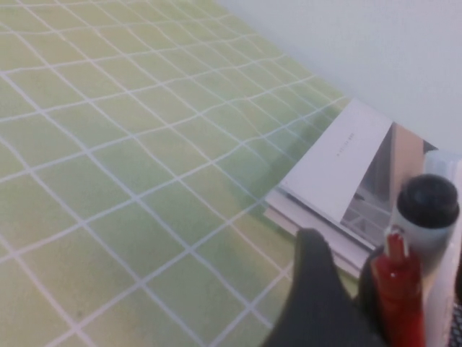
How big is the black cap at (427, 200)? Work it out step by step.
Actual size ~ 1.5 cm
Edges: (427, 174), (427, 228)
Size in the image = 228 - 174 = 54 px
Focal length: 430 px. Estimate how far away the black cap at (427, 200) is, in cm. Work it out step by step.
Depth = focal length * actual size / size in the image = 430 * 1.5 / 54 = 11.9 cm
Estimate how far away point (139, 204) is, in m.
0.269
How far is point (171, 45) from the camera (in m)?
0.455
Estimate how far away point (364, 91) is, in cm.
53.6
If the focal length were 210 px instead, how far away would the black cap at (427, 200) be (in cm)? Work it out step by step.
Depth = focal length * actual size / size in the image = 210 * 1.5 / 54 = 5.8 cm
